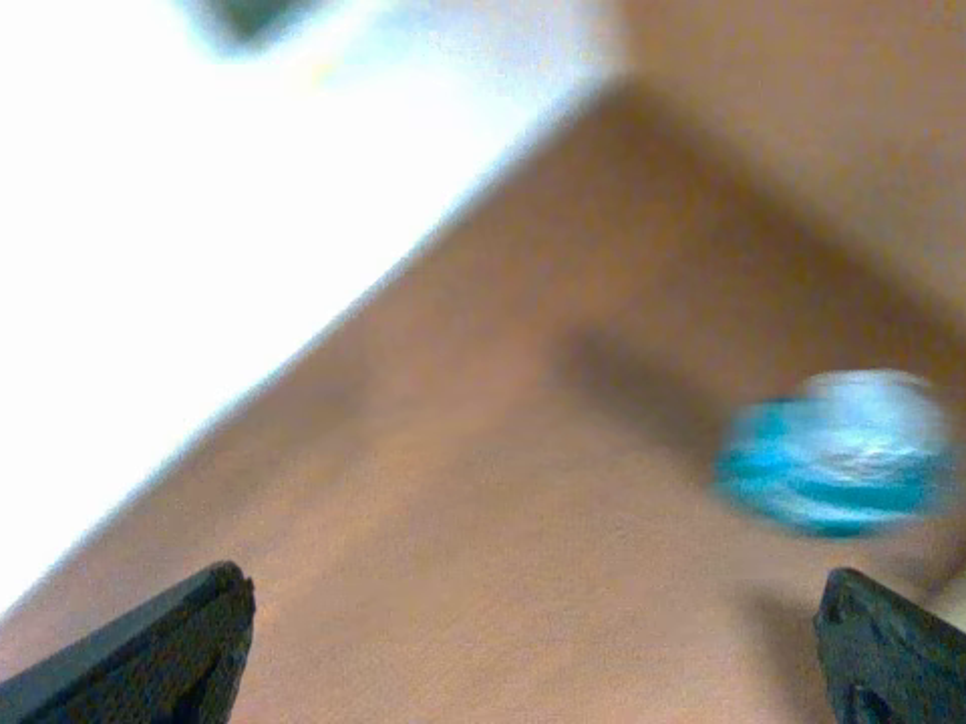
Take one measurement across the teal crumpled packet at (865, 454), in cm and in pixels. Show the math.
Real size ≈ 12.4 cm
Edges: (719, 454), (954, 454)
Size in pixels = 954 - 719 = 235 px
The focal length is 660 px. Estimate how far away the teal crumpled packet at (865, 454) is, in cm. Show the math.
Depth = focal length · real size / size in pixels = 660 · 12.4 / 235 = 34.8 cm
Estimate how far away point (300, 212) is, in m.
0.422
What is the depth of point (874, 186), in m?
0.375
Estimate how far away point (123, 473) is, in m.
0.476
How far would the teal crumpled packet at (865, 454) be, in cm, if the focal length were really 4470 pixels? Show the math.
Depth = focal length · real size / size in pixels = 4470 · 12.4 / 235 = 235.9 cm
